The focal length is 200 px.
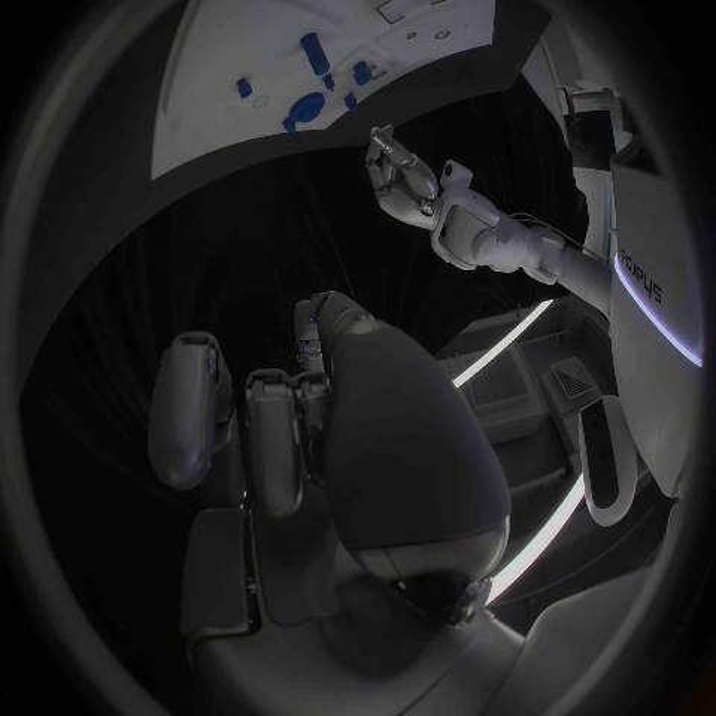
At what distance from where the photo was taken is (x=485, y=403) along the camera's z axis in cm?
205.8

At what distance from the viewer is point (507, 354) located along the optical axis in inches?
81.99

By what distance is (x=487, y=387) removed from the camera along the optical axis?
209.4cm

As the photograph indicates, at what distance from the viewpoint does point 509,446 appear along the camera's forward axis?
196.6 cm

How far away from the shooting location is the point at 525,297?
118.9 cm

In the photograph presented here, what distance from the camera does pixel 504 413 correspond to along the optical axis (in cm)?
193.7

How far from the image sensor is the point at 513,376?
6.535ft
